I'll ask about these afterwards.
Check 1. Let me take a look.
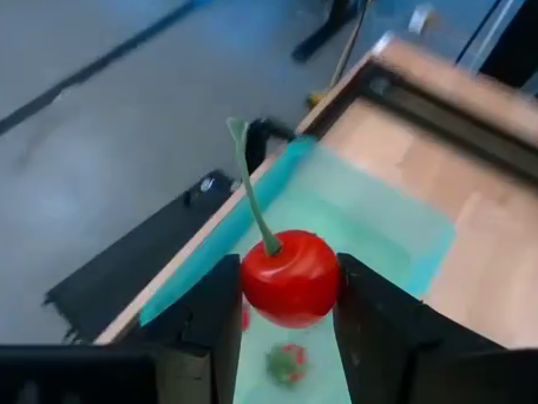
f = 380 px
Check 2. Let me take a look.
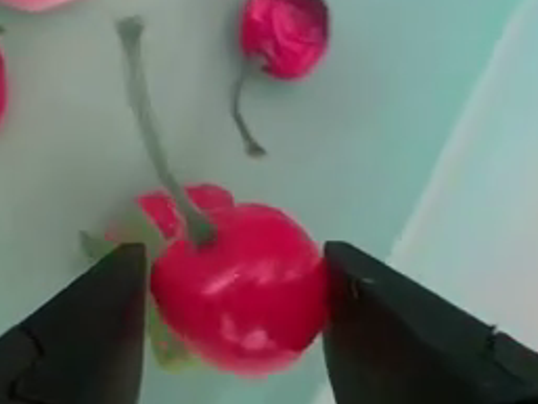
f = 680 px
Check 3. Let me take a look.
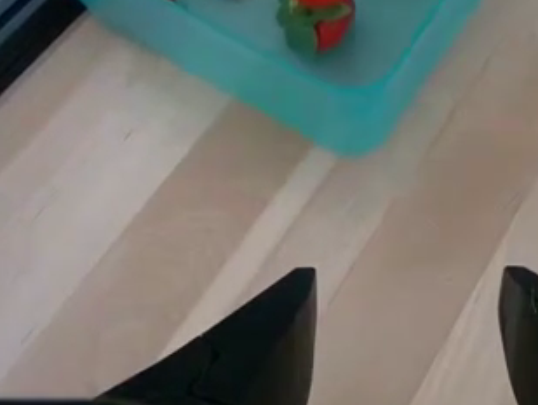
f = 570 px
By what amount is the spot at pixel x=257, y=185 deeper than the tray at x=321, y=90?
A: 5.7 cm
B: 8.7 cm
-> A
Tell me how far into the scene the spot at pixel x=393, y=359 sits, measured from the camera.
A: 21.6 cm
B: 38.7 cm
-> A
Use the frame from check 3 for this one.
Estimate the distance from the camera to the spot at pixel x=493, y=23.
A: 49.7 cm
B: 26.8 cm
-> B
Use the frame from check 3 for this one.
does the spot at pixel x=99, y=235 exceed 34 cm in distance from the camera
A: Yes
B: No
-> B
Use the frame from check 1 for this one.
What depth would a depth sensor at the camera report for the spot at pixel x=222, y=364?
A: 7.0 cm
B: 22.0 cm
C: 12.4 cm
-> A
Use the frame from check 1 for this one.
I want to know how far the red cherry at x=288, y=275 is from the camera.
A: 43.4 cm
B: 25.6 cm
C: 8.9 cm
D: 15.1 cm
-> C
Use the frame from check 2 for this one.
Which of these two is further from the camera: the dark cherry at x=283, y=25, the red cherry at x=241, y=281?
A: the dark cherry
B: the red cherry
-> A
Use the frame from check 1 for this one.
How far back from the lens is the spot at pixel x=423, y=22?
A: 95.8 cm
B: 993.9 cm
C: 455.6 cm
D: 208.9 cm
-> D
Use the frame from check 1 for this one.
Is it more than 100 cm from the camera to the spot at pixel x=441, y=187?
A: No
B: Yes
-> A
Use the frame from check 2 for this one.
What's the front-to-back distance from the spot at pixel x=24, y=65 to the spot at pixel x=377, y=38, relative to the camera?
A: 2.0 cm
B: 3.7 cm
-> B
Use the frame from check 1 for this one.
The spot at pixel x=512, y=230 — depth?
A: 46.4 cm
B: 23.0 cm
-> A
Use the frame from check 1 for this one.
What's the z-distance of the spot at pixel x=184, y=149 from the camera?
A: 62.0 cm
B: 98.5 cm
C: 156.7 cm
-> C
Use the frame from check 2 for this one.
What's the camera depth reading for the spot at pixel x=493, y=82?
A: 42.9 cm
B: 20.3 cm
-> B
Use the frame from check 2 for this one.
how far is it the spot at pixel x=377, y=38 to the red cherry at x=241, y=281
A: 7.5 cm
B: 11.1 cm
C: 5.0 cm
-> B
